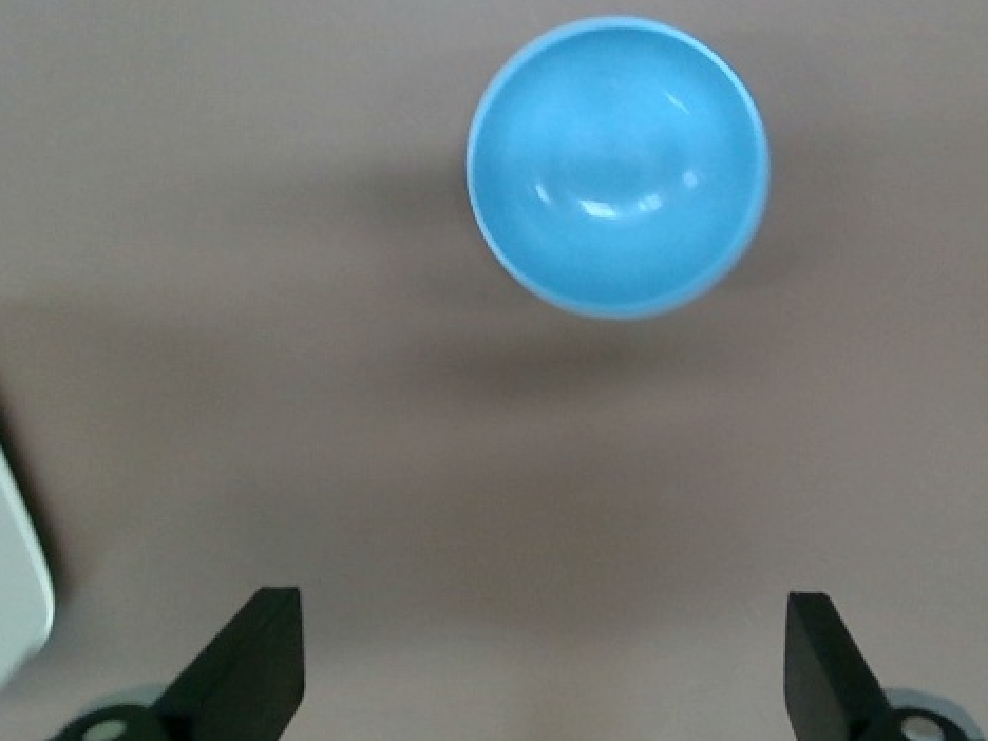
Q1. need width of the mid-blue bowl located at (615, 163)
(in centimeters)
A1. 13.6

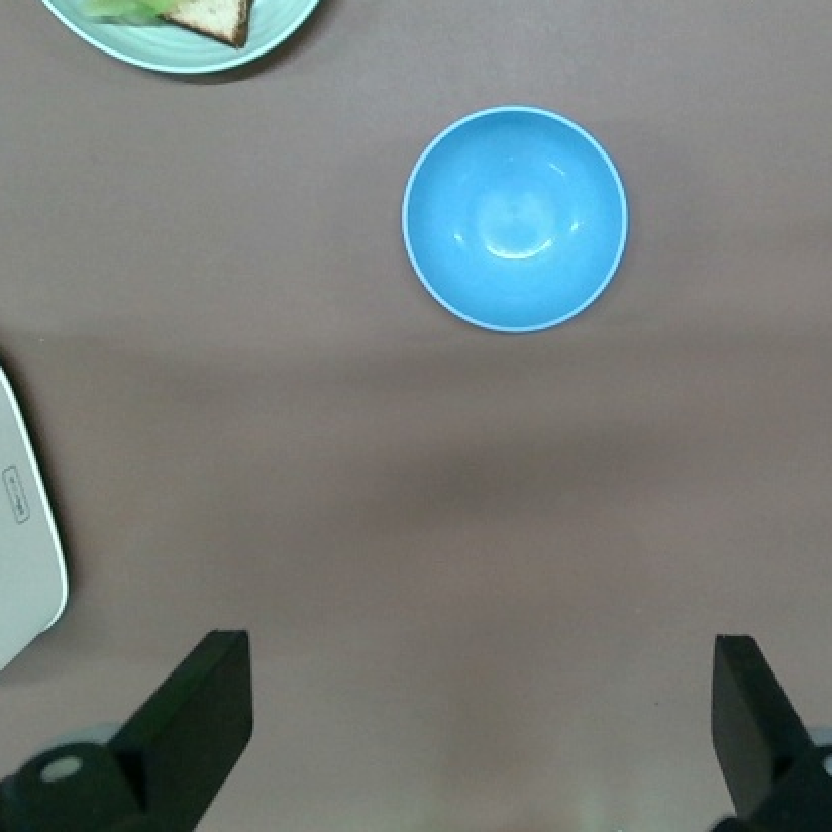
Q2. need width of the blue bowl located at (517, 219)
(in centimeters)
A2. 13.6

